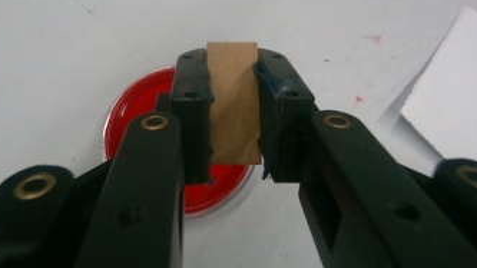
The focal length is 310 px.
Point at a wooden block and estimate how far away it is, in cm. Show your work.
Pixel: (231, 56)
Endpoints: (232, 43), (235, 163)
Span in the image = √((235 − 232)² + (163 − 43)²) = 120 px
Real span ≈ 4.0 cm
Depth = focal length × real span ÷ span in the image = 310 × 4.0 ÷ 120 = 10.3 cm
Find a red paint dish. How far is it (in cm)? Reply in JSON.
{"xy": [136, 103], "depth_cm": 16.5}
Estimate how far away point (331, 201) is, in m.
0.07
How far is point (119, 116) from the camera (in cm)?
16.1
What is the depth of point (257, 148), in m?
0.10
